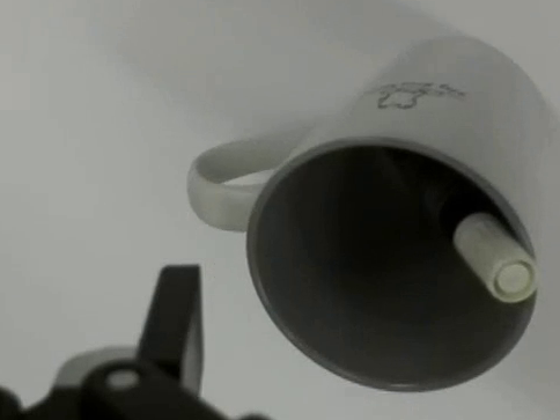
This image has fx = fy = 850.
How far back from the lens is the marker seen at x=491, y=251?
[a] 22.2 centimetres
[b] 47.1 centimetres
[a]
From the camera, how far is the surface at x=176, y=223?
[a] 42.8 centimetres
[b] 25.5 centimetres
[a]
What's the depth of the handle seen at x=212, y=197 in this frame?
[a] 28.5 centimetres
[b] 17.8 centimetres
[a]
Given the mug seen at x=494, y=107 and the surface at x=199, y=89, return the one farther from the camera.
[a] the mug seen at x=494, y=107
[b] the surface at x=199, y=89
[b]
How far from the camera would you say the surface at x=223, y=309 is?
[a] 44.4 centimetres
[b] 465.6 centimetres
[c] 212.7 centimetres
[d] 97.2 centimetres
[a]
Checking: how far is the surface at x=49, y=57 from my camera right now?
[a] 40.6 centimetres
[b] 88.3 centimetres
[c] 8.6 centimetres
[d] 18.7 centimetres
[a]
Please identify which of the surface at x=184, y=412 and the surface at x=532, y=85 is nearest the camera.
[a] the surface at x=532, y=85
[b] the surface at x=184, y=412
[b]
